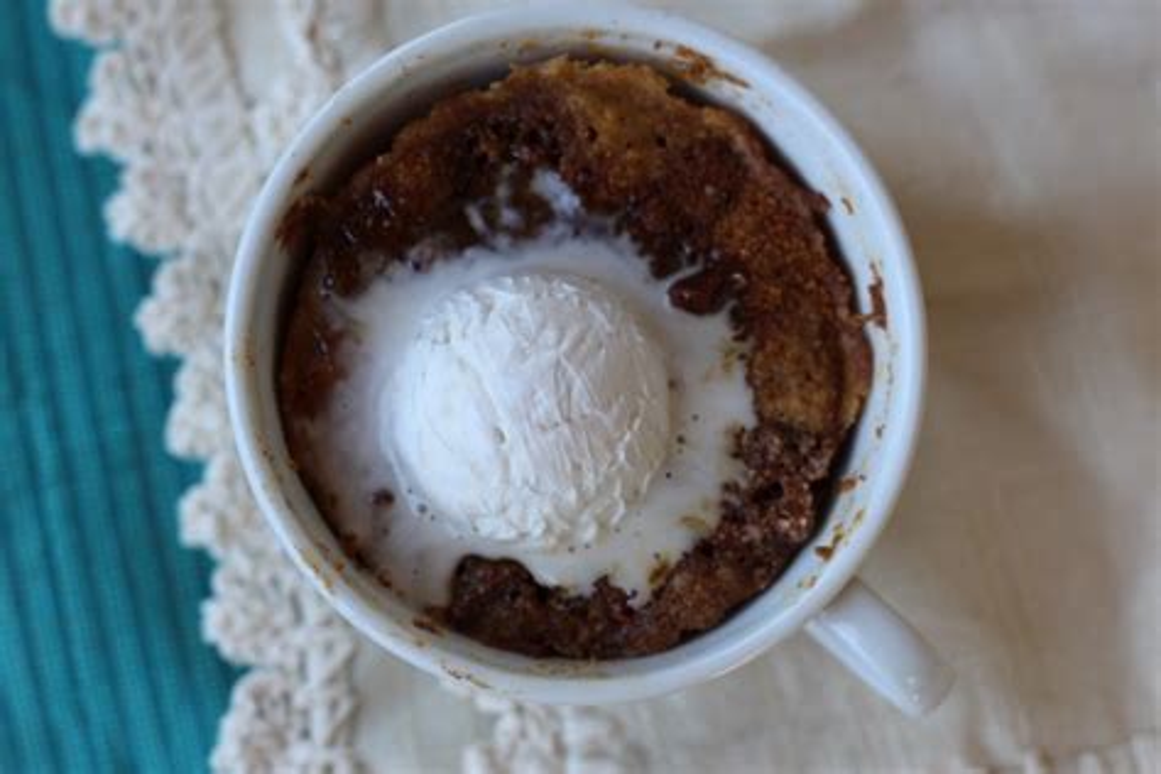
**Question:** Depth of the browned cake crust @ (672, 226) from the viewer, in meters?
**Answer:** It's about 0.293 meters away.

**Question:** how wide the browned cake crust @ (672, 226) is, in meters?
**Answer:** Around 0.079 meters across.

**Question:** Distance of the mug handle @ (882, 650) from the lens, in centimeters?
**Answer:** It's roughly 28.0 centimeters from the lens.

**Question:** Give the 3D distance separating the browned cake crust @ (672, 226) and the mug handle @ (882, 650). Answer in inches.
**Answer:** Approximately 2.6 inches.

